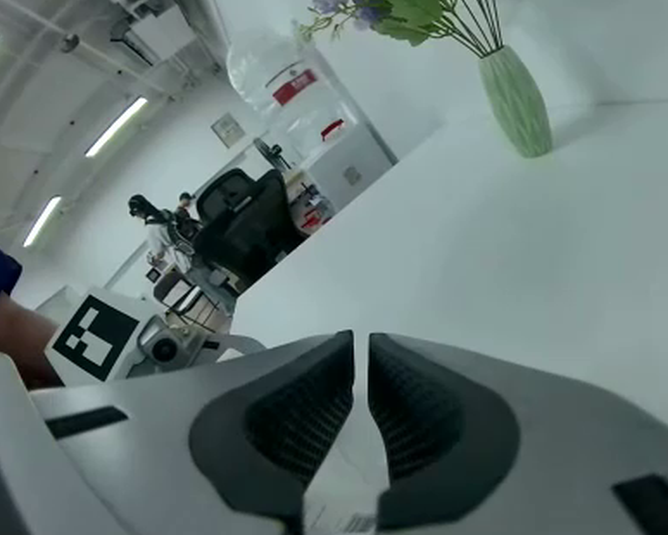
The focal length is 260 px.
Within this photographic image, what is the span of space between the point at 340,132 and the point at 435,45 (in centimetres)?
61.1

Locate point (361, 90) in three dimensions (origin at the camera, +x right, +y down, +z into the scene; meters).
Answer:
(0.085, -0.588, 0.736)

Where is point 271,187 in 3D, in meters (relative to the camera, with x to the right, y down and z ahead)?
(-0.314, -0.387, 1.239)

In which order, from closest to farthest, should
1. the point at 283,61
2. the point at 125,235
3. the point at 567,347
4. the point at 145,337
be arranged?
the point at 567,347, the point at 145,337, the point at 283,61, the point at 125,235

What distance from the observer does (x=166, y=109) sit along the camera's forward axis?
3903mm

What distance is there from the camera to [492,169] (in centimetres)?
27.7

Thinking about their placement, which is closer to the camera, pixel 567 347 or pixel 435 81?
pixel 567 347

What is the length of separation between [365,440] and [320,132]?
992mm

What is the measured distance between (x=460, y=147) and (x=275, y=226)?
1133mm

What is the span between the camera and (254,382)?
0.08 m

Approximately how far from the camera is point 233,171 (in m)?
1.22

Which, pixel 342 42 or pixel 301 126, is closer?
pixel 342 42

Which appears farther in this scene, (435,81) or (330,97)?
(330,97)

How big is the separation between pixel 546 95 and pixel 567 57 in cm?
7.2

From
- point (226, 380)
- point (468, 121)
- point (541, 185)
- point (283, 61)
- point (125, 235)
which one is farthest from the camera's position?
point (125, 235)

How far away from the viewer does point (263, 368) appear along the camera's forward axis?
86mm

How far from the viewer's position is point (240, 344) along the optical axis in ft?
0.68

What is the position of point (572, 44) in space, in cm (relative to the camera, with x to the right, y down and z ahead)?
(28.6, -24.8, 15.9)

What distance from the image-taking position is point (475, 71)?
0.32 m

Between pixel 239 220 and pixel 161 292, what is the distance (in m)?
2.74

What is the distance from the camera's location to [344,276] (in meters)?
0.35

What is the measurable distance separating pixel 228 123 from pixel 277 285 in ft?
16.28

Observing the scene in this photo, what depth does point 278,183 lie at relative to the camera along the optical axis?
1271 millimetres
